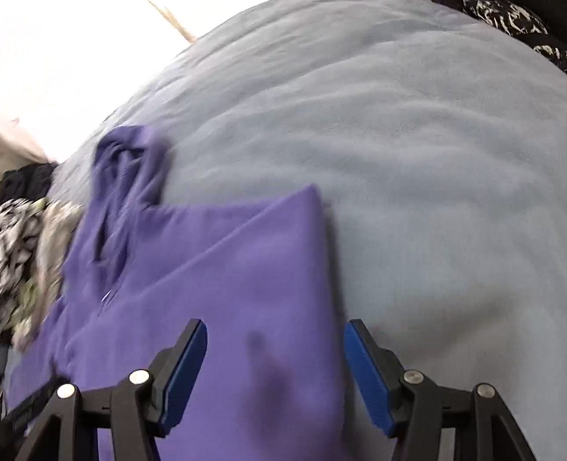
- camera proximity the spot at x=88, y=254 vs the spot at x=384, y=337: the spot at x=384, y=337
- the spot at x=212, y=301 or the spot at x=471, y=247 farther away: the spot at x=212, y=301
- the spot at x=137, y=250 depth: 24 cm
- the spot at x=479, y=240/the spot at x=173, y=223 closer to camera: the spot at x=479, y=240
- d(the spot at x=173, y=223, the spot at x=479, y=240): 25 cm
